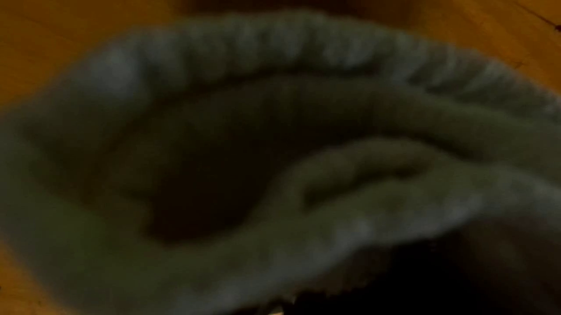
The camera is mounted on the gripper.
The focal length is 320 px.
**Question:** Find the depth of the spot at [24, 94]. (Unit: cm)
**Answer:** roughly 18.6 cm

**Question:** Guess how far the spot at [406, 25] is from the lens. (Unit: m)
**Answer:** roughly 0.200 m

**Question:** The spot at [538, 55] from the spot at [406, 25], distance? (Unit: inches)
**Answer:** roughly 3.9 in

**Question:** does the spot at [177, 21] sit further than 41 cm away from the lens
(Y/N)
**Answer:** N

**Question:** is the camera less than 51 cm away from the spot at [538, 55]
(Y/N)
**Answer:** Y

